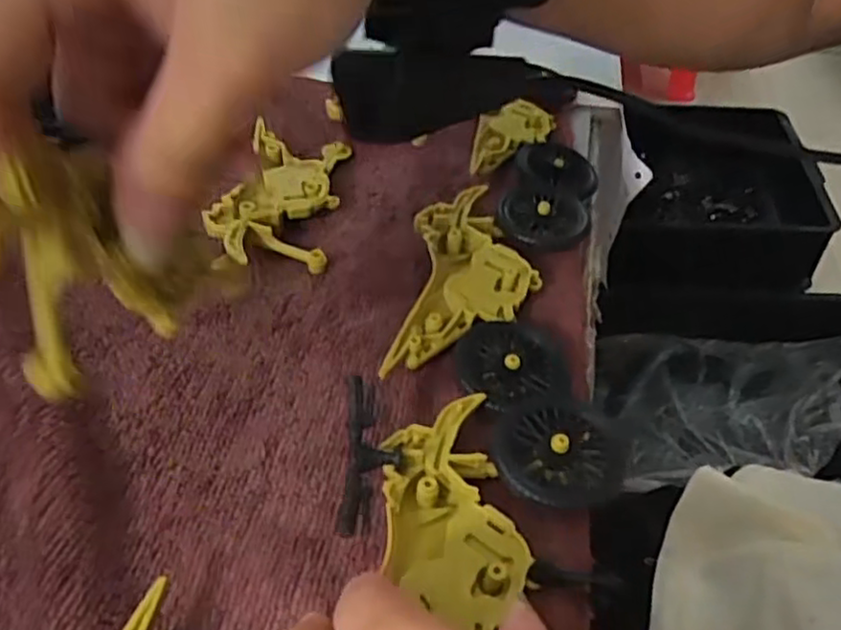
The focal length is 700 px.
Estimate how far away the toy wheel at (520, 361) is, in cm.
23.3
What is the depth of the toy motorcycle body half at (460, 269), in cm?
26.4
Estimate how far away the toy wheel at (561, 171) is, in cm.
32.3
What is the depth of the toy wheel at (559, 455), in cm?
20.5
